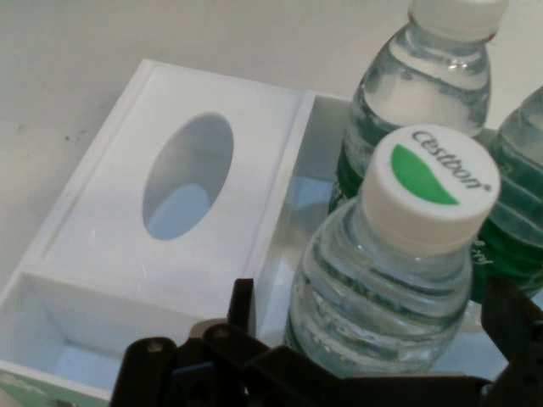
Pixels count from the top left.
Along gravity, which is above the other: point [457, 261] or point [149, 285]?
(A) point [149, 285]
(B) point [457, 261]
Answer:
(B)
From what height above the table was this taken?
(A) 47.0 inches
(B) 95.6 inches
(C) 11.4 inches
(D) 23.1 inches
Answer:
(C)
